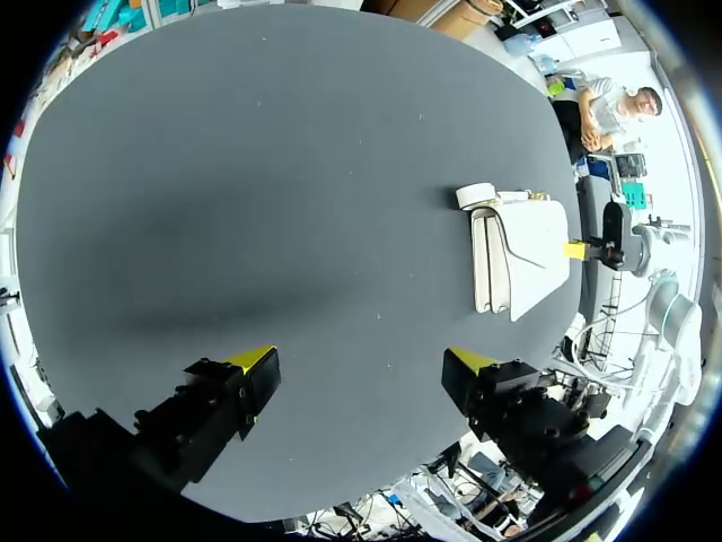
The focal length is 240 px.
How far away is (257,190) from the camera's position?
17.2 cm

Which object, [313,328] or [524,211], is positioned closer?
[313,328]

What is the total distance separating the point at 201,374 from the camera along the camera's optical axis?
0.205 ft

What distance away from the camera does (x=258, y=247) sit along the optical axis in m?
0.177

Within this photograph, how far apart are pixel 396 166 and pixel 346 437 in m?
0.296

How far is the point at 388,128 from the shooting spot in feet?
0.693

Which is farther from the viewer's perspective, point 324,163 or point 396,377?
point 396,377

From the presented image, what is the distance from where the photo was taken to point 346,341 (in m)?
0.213

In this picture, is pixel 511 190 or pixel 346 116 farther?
pixel 511 190

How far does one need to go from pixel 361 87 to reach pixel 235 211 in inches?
6.95

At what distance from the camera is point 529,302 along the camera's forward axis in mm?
244

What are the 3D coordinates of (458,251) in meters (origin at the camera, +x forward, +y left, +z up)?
(0.257, -0.112, 0.020)

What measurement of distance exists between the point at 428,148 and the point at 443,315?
0.188 meters

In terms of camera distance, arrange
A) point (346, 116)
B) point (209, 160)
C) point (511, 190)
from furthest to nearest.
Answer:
1. point (511, 190)
2. point (346, 116)
3. point (209, 160)

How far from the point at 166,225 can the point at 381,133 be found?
0.213 metres

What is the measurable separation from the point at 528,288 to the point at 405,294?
0.162 m

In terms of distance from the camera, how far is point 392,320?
229 mm

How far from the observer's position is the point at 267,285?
7.15 inches

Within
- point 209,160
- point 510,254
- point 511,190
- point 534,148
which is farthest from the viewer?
point 534,148

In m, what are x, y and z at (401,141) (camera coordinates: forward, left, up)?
(0.218, -0.041, 0.130)

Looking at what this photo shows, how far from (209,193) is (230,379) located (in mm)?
153

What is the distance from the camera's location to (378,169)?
21.0 cm

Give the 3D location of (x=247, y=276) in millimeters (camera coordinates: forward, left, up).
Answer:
(175, 89, -6)
